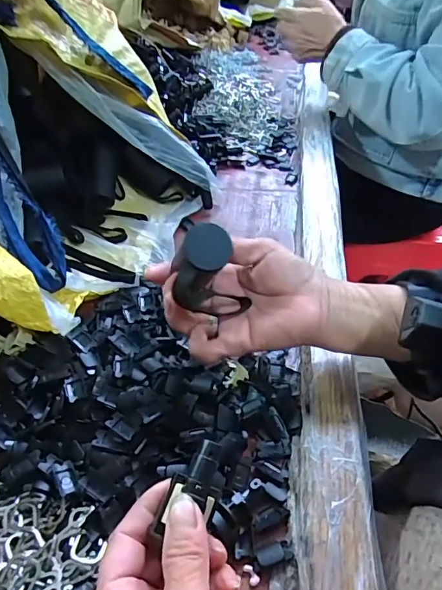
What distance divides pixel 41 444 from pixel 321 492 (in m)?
0.181

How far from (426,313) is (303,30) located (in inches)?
23.41

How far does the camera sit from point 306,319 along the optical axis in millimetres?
297

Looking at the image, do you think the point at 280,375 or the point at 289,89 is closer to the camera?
the point at 280,375

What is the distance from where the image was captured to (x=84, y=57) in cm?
44.0

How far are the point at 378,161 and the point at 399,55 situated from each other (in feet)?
0.600

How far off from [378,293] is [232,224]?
236mm

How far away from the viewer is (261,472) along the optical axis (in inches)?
11.36

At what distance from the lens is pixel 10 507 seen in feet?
0.869

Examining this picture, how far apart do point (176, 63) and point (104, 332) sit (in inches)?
23.75

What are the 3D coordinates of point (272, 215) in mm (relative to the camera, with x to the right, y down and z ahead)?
(61, -93, 531)

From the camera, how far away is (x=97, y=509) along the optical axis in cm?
25.9

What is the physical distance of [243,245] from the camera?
1.025 ft

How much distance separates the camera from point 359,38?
2.132ft

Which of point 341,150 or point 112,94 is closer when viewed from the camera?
point 112,94

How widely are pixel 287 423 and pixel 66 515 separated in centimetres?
15.5

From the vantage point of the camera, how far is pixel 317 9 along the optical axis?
2.278 feet

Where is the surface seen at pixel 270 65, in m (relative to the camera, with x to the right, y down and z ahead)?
(0.101, -0.461, 0.921)

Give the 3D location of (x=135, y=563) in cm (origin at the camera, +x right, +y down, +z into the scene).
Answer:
(-3.9, 12.2, 19.7)

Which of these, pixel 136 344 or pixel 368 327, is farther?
pixel 136 344

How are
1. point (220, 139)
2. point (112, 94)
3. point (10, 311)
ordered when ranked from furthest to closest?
1. point (220, 139)
2. point (112, 94)
3. point (10, 311)

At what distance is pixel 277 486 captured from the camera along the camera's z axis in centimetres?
28.3

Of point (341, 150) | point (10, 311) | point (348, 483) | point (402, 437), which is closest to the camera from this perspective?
point (348, 483)
